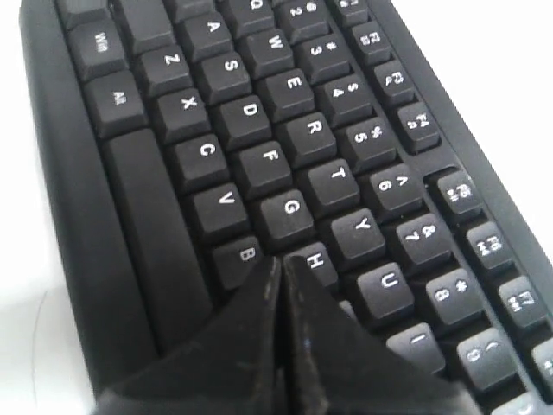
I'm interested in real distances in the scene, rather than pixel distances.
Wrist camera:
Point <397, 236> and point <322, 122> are 1.8in apart.
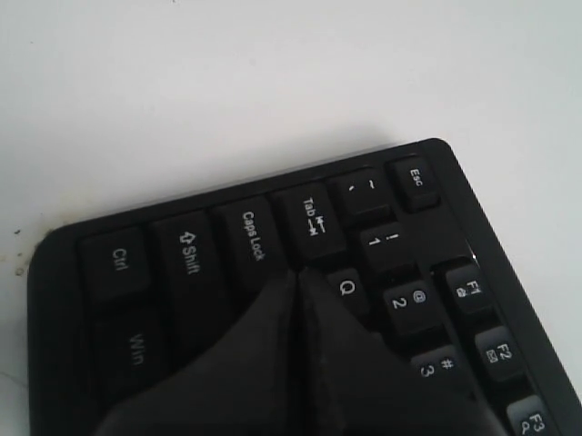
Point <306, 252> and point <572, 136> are 5.4in apart.
